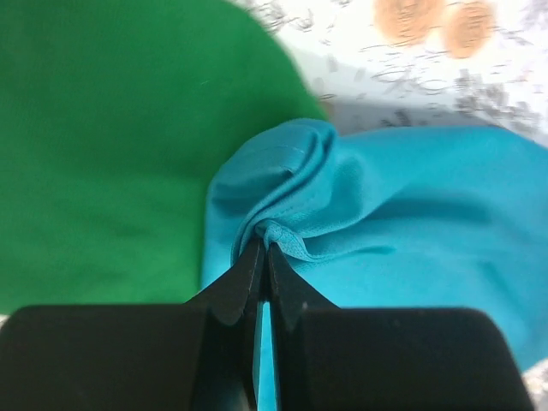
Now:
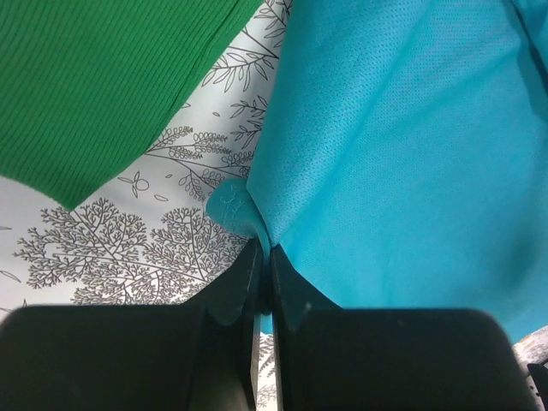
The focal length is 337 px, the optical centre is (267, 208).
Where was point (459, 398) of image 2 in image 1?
on the gripper
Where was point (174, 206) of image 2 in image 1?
hidden
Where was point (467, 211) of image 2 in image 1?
[456, 262]
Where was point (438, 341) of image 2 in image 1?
on the gripper
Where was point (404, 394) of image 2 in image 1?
on the gripper
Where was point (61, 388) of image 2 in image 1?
on the gripper
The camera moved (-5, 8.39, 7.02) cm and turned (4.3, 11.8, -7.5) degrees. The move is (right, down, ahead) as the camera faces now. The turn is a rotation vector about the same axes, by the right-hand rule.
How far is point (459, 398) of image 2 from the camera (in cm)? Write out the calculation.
Same point in image 1: it moves with the camera, so can't triangulate
Depth ≈ 2.8 cm
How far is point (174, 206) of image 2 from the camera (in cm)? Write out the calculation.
Same point in image 1: hidden, so can't triangulate
Depth ≈ 16.0 cm
